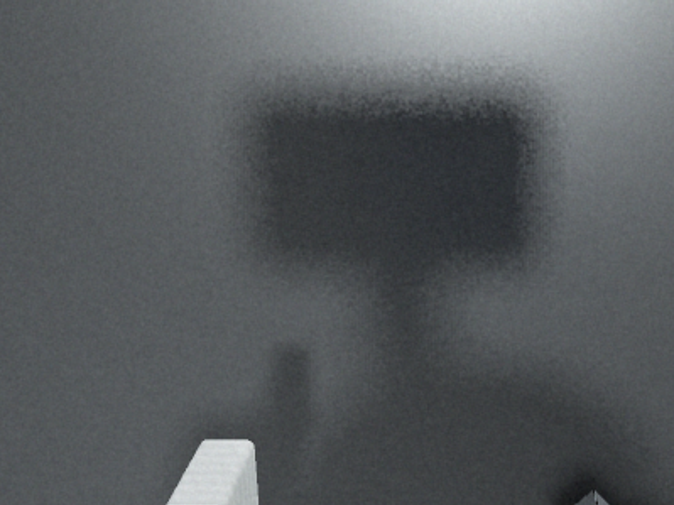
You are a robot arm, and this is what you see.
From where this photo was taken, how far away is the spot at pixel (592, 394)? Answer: 197 millimeters
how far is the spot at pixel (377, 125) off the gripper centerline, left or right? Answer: left by 32 millimeters
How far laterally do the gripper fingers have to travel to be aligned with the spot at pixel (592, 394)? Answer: right by 11 millimeters
